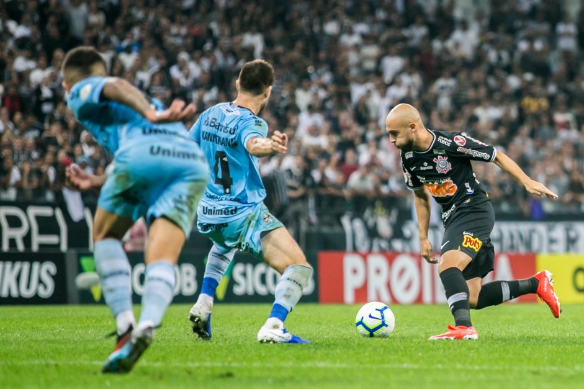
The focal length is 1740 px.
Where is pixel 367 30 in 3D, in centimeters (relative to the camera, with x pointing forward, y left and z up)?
(5134, -222, 484)

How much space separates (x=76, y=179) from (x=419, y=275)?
23966 millimetres

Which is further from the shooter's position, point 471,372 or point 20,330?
point 20,330

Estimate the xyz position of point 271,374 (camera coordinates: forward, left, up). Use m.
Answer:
(11.23, 0.13, -1.16)

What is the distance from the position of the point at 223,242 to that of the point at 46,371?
15.3 ft

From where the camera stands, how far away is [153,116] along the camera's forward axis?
11.3 metres

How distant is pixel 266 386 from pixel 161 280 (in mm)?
1437

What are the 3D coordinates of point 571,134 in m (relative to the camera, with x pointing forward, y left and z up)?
(49.97, -8.03, 1.71)

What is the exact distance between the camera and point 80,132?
35.4 metres

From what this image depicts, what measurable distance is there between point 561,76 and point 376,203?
703 inches

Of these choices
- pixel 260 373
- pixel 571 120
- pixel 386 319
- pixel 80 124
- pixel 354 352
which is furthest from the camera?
pixel 571 120

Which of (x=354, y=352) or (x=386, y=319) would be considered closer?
(x=354, y=352)

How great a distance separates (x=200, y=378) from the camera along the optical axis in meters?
10.8

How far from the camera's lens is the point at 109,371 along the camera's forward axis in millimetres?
10937

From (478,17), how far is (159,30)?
17890mm

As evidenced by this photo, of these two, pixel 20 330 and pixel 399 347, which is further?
pixel 20 330

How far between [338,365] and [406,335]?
5287 mm

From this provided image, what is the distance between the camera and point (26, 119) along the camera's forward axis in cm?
3462

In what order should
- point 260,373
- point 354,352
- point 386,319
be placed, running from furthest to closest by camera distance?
point 386,319
point 354,352
point 260,373

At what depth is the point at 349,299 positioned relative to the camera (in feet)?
113

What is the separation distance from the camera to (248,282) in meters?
32.9

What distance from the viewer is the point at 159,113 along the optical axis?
1141cm

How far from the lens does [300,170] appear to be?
38.2 m
